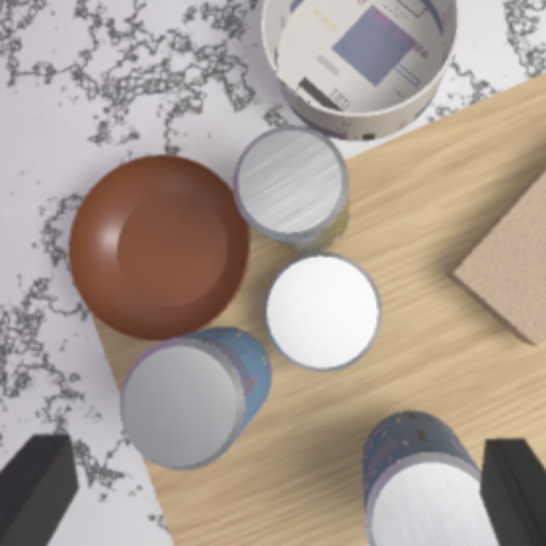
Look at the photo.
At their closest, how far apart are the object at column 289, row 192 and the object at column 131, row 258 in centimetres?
1
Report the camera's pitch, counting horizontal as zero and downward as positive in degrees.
81
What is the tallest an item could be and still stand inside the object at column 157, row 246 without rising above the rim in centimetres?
3
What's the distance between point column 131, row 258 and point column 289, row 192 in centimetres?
18
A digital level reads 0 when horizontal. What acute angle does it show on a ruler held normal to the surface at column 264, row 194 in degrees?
90
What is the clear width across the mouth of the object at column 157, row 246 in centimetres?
13
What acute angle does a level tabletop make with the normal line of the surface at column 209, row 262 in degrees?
90
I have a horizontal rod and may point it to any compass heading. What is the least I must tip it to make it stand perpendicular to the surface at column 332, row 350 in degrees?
90
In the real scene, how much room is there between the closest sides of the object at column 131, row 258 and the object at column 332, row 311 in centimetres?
2
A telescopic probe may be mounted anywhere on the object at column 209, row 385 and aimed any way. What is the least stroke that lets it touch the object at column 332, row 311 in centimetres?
1
